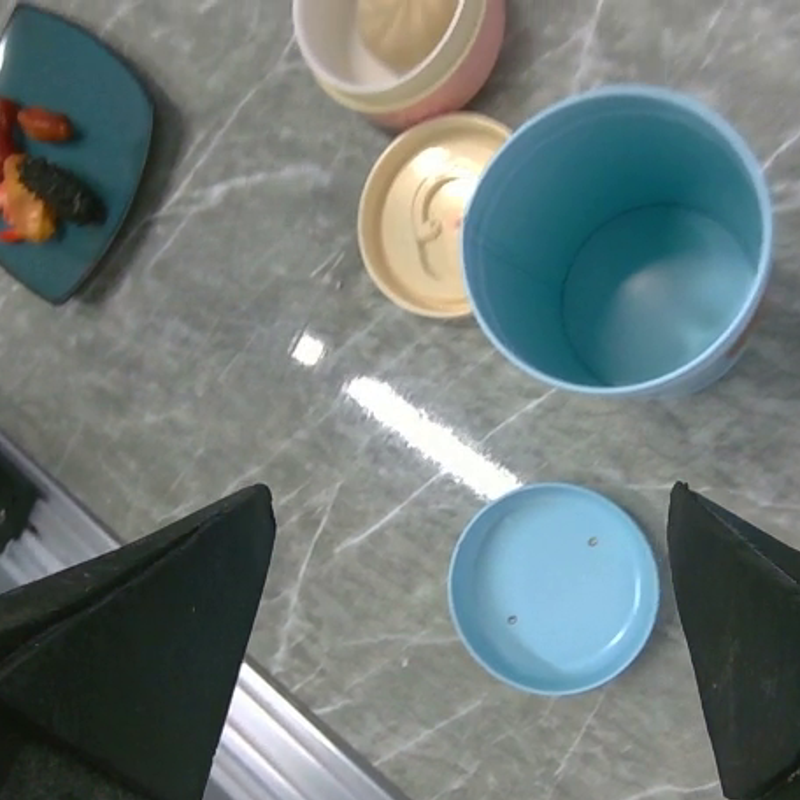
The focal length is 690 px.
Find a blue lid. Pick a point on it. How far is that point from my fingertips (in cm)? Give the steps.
Where the fingertips would meet: pixel (465, 503), depth ~ 14.9 cm
Blue lid: pixel (553, 569), depth ~ 39.0 cm
Ahead = object depth - fingertip depth = 39.0 - 14.9 = 24.1 cm
Right of the fingertips ~ 4.1 cm
Down from the fingertips ~ 6.7 cm
Distance = sqrt(ahead**2 + right**2 + down**2) = sqrt(24.1**2 + 4.1**2 + 6.7**2) = 25.3 cm
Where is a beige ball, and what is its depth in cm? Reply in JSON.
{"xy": [400, 30], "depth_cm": 37.8}
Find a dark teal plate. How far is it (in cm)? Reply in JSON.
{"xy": [50, 62], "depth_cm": 51.3}
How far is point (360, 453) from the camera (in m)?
0.445
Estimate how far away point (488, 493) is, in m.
0.416
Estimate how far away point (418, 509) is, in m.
0.432
